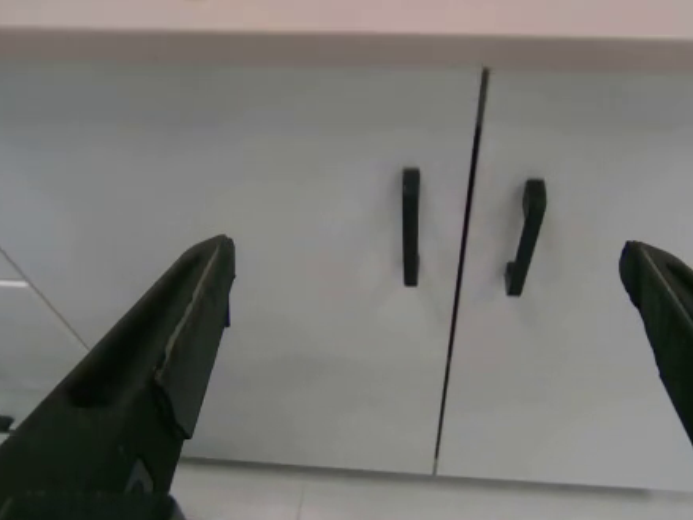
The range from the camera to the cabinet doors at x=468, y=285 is 39.5 centimeters.
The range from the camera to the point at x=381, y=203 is 34.7 centimeters.
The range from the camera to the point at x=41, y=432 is 7.5 centimeters.
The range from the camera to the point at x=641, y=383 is 45.7 centimeters.
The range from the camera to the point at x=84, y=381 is 8.3 centimeters.
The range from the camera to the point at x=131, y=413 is 8.0 centimeters.
